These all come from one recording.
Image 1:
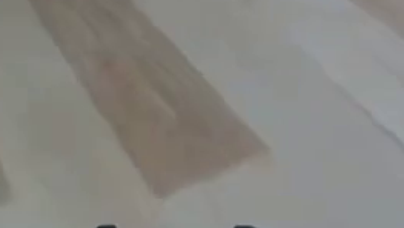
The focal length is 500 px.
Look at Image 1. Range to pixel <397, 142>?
Roughly 19.3 centimetres.
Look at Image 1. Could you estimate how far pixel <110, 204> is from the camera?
Roughly 16.8 centimetres.
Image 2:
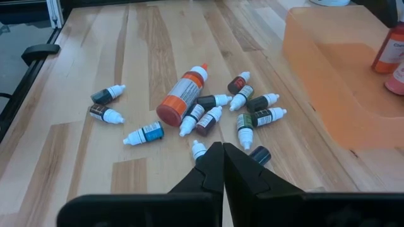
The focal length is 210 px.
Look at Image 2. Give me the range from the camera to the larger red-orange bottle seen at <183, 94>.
Roughly 26.3 centimetres.
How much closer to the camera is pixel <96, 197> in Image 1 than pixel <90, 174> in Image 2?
5.7 centimetres.
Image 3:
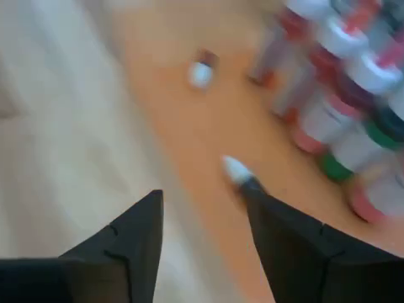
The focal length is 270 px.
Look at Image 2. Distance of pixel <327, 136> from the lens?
Roughly 25.7 centimetres.
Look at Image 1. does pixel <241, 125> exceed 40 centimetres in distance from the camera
No.
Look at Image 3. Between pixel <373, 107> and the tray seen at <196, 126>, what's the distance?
Roughly 13.9 centimetres.
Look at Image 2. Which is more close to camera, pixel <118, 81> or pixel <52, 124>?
Pixel <52, 124>.
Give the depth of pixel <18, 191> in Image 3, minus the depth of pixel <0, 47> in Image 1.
-4.0 centimetres.
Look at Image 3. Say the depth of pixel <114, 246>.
Roughly 6.2 centimetres.
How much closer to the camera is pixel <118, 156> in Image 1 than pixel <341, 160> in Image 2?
5.1 centimetres.
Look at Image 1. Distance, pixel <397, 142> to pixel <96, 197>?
Roughly 11.1 centimetres.
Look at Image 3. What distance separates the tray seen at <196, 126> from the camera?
Roughly 25.4 centimetres.
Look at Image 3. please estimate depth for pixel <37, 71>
Roughly 24.4 centimetres.
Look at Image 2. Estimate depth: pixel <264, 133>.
Roughly 26.1 centimetres.
